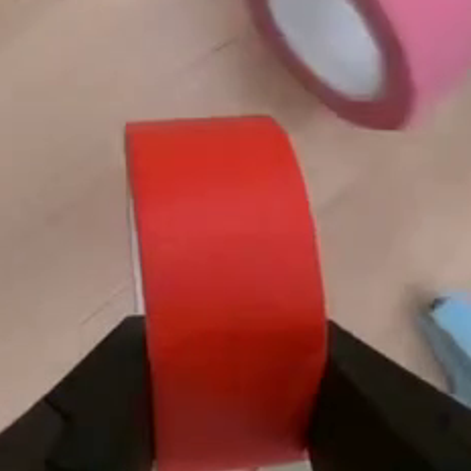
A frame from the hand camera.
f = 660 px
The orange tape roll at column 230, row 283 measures 0.9 inches across.
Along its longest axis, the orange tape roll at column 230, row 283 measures 2.1 inches.
